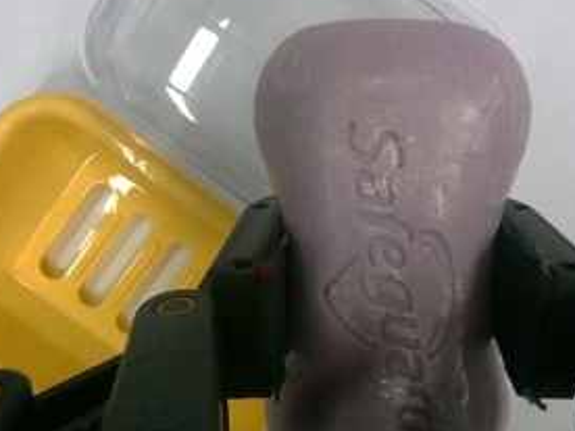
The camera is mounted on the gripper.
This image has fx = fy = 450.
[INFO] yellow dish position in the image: (17, 269)
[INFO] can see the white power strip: no
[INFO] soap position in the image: (392, 227)
